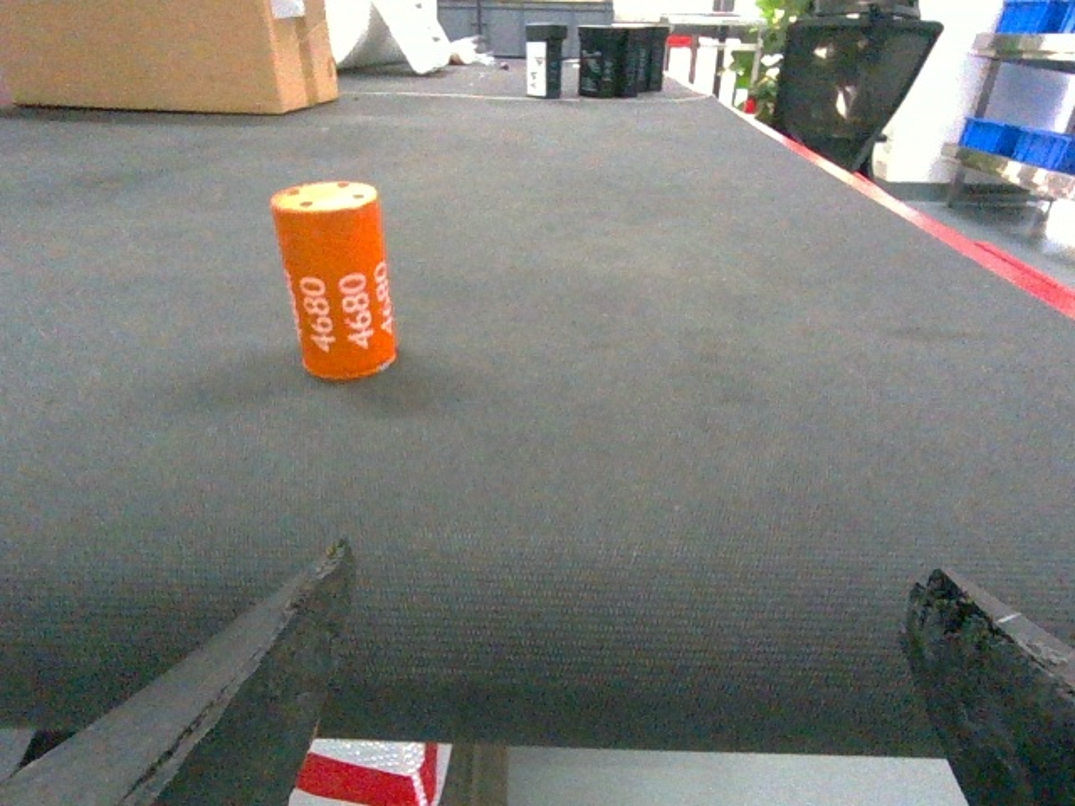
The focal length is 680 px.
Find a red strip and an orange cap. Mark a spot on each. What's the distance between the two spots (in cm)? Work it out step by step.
Red strip: at (958, 235), depth: about 55.6 cm
Orange cap: at (338, 279), depth: about 29.8 cm
Gap in the image plane: about 44.3 cm
Depth gap = 55.6 - 29.8 = 25.8 cm
Straight-line distance = sqrt(gap in the image plane^2 + depth gap^2) = sqrt(44.3^2 + 25.8^2) = 51.3 cm
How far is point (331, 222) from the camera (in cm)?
28.6
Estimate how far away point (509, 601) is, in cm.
22.2
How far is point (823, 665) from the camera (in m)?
0.218
